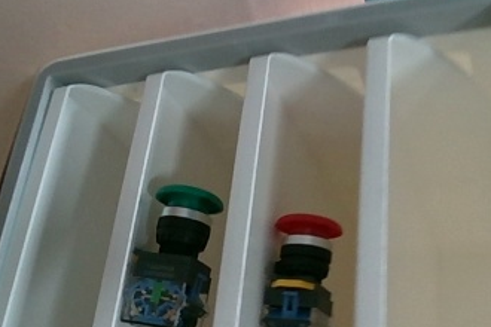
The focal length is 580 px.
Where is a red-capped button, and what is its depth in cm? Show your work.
Location: (296, 225)
Endpoints: (277, 221), (341, 229)
Apparent span = sqrt((341 - 277)**2 + (229 - 221)**2) = 64 px
Real span ~ 3.4 cm
Depth = focal length * real span / apparent span = 580 * 3.4 / 64 = 30.8 cm
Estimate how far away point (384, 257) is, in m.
0.244
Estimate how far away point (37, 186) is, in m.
0.330
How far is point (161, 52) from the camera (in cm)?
32.7
